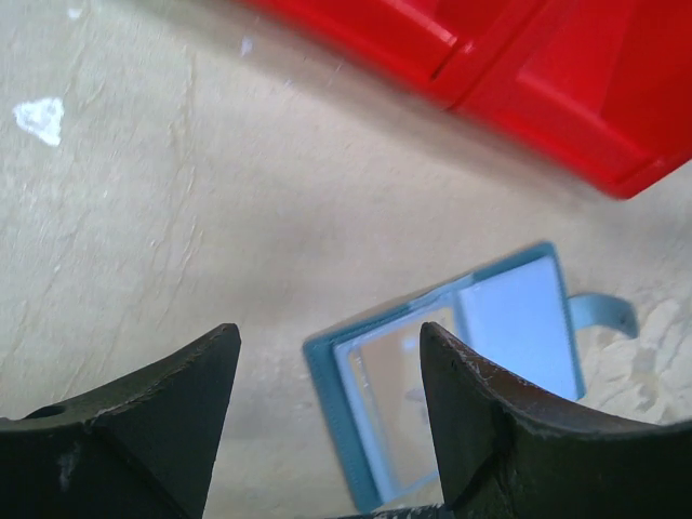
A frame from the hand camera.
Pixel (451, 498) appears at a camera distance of 10.6cm.
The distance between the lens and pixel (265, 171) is 19.0cm.
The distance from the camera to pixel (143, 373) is 9.5cm.
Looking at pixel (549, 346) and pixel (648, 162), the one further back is pixel (549, 346).
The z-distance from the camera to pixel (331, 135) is 19.8cm.
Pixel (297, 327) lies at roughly 20.3cm from the camera.
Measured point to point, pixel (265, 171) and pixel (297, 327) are 7.4cm apart.
